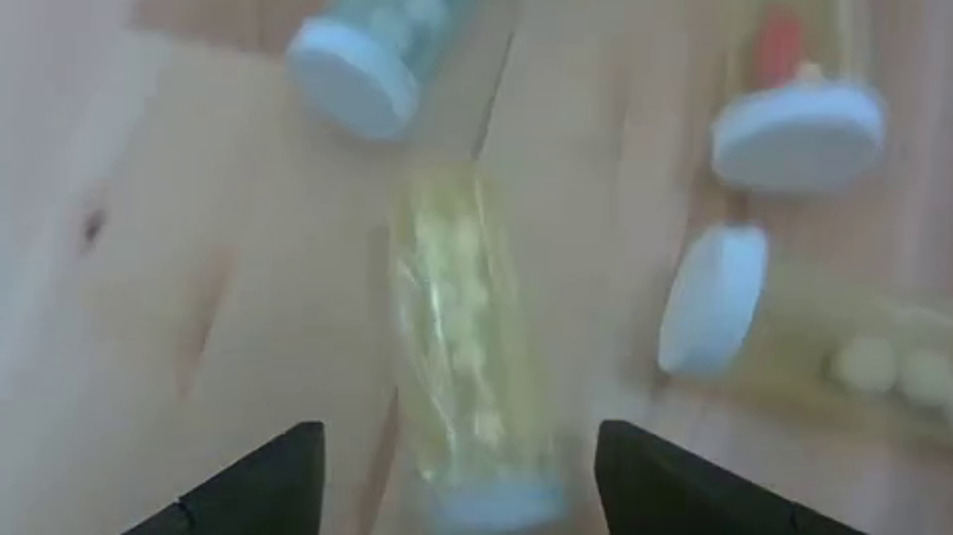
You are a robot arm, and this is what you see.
How far must the end effector move forward until its tips are level with the pale teal bottle at [364, 51], in mm? No need to be exact.
The pale teal bottle at [364, 51]: 31 mm.
Along the approach direction, how far is the pill bottle at [837, 350] past the fingertips, in mm? No need to be exact.
That'd be 17 mm.
Estimate the left/right move needed to align the gripper with the pill bottle at [837, 350]. (in mm) No need to be exact.
About 72 mm to the right.
Is it an upward or downward move in the gripper's image to point at the pale teal bottle at [364, 51]?
Up from the camera's view.
